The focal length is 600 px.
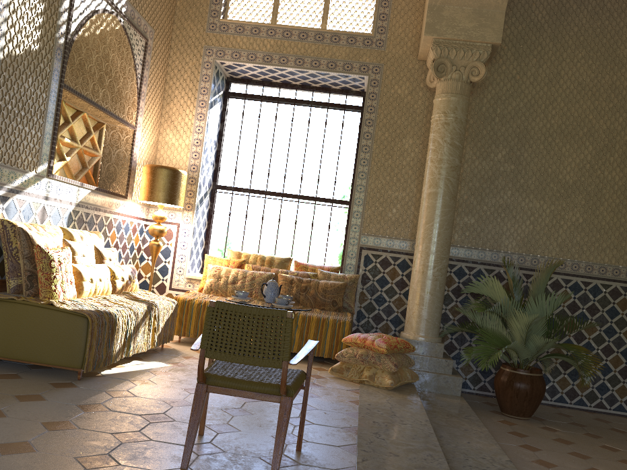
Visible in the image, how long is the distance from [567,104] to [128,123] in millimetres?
7402

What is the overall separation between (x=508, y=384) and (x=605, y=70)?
573 centimetres

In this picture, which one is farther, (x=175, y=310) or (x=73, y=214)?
(x=175, y=310)

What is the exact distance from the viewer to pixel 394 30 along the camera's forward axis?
10.8 m

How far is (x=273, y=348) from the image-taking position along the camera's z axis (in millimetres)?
4188

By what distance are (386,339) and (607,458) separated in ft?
10.1

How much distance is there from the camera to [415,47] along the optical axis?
10.7 metres

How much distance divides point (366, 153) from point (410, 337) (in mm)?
3353

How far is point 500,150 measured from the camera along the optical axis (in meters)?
10.5

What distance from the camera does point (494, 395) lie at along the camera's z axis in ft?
33.6

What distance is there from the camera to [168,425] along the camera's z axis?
16.8 ft

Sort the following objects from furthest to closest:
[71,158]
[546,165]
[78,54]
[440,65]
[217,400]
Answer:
[546,165], [440,65], [71,158], [78,54], [217,400]

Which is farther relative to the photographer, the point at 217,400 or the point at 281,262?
the point at 281,262

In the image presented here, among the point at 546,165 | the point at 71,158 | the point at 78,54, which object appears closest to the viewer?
the point at 78,54

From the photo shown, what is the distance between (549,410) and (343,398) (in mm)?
4583

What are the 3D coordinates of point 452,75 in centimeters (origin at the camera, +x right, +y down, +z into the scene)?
(225, -257, 971)

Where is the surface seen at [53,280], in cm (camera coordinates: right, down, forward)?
(-281, 49, 643)

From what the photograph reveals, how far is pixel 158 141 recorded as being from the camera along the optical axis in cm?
1100

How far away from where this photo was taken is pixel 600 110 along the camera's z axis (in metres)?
10.4

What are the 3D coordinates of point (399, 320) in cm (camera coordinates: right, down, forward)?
(152, 152, 1046)

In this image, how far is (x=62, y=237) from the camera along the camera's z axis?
7.47 meters

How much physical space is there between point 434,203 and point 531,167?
213 cm

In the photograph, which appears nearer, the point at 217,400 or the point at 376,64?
the point at 217,400
